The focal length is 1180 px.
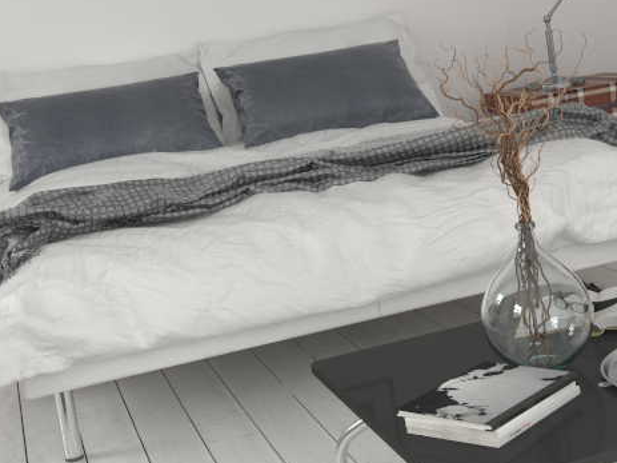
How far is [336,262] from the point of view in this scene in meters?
3.11

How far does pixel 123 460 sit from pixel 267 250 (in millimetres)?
635

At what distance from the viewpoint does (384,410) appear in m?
2.19

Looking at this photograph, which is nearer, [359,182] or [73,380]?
[73,380]

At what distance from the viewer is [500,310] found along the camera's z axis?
2.18 metres

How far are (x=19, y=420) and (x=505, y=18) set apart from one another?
10.4ft

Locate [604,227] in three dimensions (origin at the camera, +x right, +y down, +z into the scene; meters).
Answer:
(0.82, -0.01, 3.25)

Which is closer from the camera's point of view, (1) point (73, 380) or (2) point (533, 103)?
(1) point (73, 380)

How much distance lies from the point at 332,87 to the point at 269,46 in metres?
0.44

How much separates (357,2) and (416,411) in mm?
3661

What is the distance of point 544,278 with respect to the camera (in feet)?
7.11

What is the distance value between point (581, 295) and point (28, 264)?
155 centimetres

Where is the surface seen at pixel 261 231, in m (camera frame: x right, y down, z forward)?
(-0.12, 0.00, 3.15)

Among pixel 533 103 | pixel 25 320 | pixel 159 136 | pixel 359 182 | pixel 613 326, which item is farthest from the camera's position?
pixel 533 103

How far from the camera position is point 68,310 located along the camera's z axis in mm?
2959

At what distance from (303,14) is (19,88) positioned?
4.35ft

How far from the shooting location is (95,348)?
2.94 m

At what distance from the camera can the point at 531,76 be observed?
18.7 ft

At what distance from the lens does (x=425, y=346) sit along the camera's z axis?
2531 mm

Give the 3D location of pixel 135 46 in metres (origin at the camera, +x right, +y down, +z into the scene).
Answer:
(-0.76, -0.81, 5.19)

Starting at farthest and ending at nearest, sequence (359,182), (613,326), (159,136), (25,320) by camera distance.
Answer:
(159,136), (359,182), (25,320), (613,326)

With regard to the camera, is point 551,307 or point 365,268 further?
point 365,268

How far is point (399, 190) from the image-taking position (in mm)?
3300
